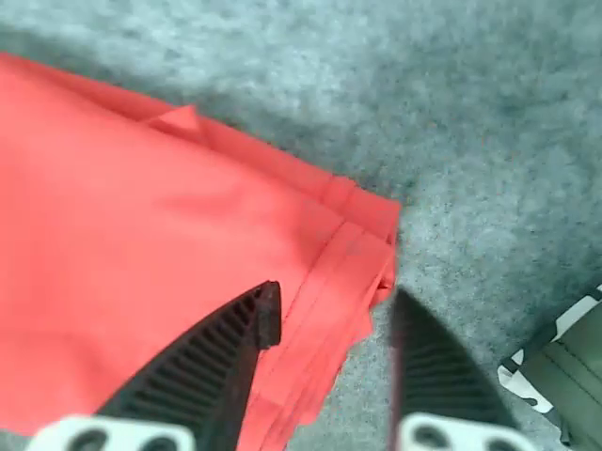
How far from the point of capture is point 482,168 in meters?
0.167

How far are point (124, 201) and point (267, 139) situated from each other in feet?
0.194

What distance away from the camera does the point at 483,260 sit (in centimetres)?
18.2

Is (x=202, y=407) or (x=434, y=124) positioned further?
(x=434, y=124)

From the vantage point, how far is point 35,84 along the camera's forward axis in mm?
154

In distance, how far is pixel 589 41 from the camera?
5.88 inches

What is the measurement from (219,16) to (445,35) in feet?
0.260

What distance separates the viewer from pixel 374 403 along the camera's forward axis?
211mm

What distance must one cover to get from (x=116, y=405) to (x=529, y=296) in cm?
17.2

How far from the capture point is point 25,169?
0.166 metres

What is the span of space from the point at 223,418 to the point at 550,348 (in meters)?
0.139

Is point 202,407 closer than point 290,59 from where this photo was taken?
Yes

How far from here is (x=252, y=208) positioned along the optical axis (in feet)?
0.522

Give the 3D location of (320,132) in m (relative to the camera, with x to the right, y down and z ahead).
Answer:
(0.009, -0.035, 0.164)

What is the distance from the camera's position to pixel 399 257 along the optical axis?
0.183 m

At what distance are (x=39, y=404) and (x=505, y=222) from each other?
215 mm

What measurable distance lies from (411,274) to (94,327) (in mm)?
139

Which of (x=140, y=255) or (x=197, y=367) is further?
(x=140, y=255)

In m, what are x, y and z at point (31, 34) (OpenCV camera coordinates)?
(-0.097, -0.068, 0.155)

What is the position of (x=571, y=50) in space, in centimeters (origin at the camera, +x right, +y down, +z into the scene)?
(9.7, -6.1, 15.1)

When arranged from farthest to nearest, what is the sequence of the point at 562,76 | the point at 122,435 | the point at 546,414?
the point at 546,414, the point at 562,76, the point at 122,435

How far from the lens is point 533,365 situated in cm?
16.7

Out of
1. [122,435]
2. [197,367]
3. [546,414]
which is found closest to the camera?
[122,435]
